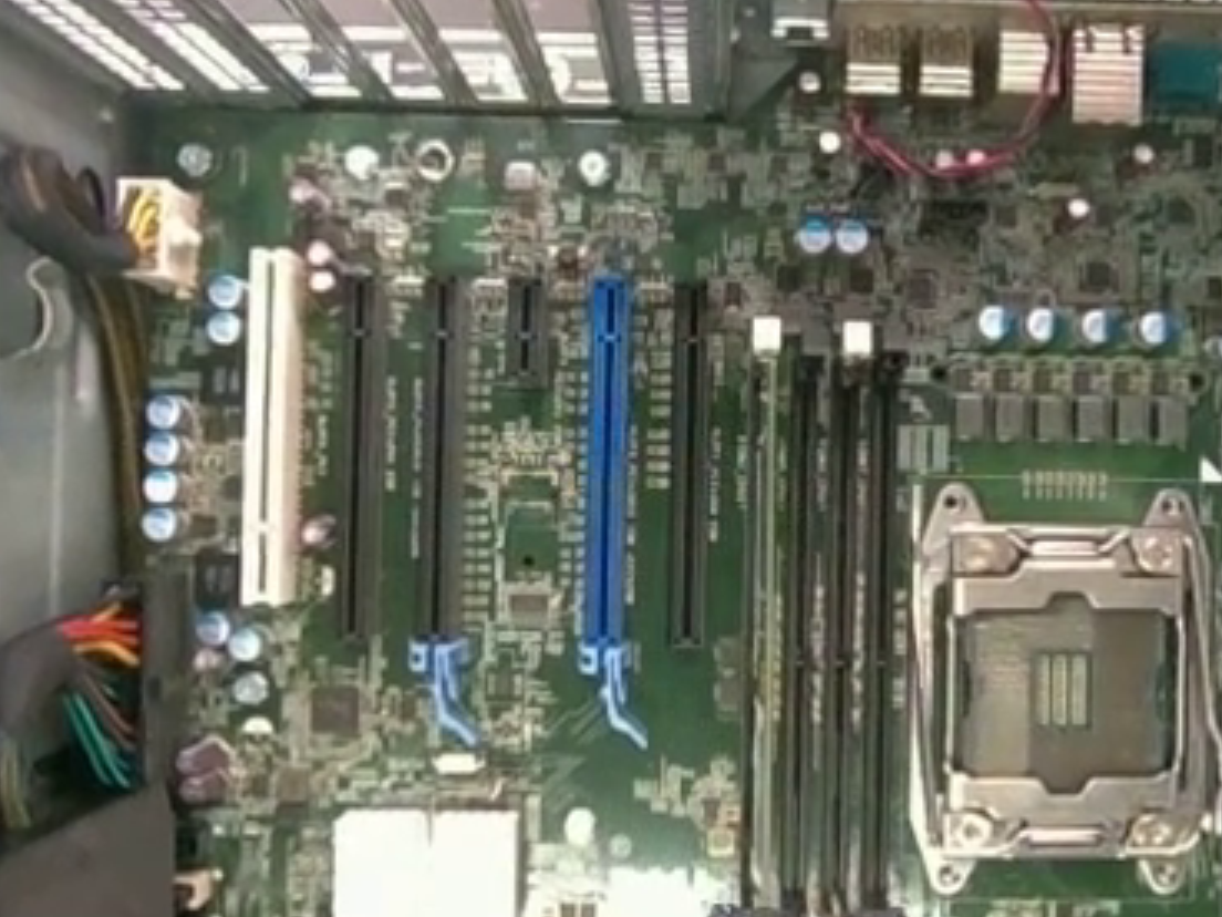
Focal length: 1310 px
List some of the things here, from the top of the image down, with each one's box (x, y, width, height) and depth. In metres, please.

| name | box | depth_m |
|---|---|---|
| white PCI slot | [239, 249, 67, 359] | 0.315 |
| black PCIe slot | [335, 272, 54, 369] | 0.321 |
| blue PCIe slot | [578, 276, 70, 472] | 0.325 |
| black PCIe slot | [412, 276, 56, 365] | 0.326 |
| black RAM slot | [505, 279, 46, 106] | 0.324 |
| black PCIe slot | [667, 282, 47, 366] | 0.331 |
| black PCIe slot | [853, 356, 47, 551] | 0.331 |
| black PCIe slot | [777, 356, 47, 558] | 0.331 |
| black PCIe slot | [810, 362, 57, 552] | 0.331 |

